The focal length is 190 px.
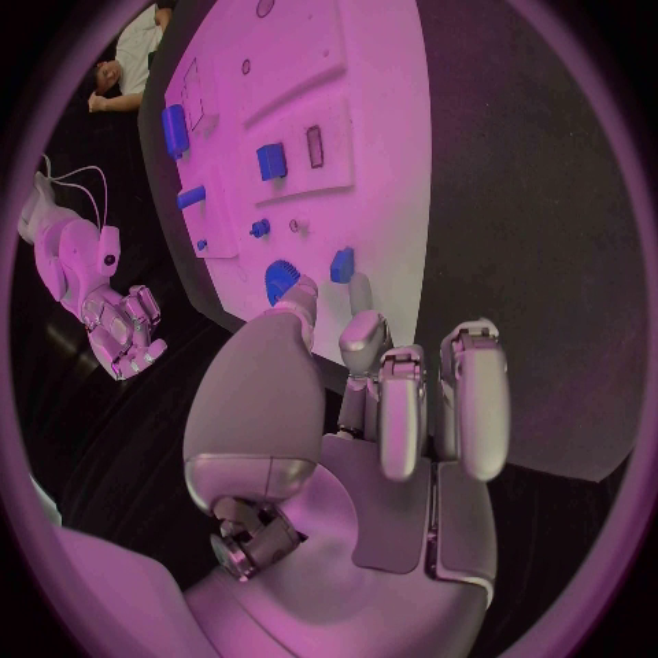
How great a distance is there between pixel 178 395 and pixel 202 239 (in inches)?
29.30

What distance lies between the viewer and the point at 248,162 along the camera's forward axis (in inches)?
5.83

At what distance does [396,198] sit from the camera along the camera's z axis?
113 millimetres

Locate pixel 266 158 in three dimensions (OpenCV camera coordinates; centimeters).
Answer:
(-5.1, -10.6, 11.6)

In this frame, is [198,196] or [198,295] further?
[198,295]

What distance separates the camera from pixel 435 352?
0.161 m

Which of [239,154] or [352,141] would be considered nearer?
[352,141]

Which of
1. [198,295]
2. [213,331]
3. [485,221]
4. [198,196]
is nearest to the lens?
[485,221]

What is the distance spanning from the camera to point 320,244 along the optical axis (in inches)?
6.54

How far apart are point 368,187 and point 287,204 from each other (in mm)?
82

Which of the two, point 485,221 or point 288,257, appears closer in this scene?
point 485,221

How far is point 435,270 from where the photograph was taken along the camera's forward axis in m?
0.126

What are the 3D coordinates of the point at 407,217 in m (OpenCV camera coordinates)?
(0.053, -0.063, 0.117)

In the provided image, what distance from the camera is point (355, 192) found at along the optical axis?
125 mm

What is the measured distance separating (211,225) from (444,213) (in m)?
0.286

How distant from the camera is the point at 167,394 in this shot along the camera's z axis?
2.196 ft

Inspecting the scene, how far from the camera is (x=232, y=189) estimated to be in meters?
0.185

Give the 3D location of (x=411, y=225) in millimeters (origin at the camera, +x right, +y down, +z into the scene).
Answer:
(57, -59, 118)

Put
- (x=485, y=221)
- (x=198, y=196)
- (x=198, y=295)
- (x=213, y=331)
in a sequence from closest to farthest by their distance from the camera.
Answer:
(x=485, y=221) → (x=198, y=196) → (x=198, y=295) → (x=213, y=331)

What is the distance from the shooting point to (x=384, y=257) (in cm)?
14.1

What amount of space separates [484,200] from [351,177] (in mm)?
92

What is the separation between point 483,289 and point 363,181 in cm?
11.0

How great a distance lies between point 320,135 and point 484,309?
6.41 inches
